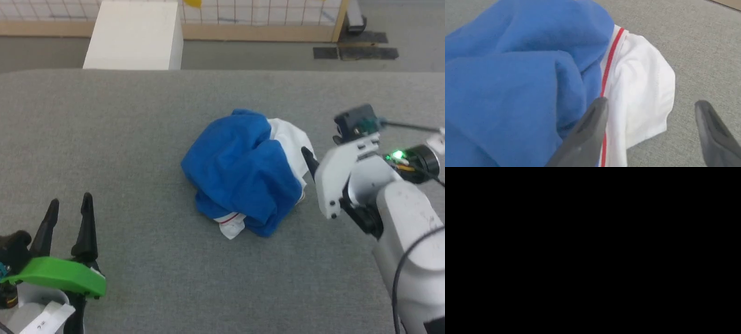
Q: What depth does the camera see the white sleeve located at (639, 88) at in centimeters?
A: ~19 cm
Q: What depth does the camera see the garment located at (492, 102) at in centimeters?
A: ~11 cm
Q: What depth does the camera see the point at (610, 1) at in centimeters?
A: ~28 cm
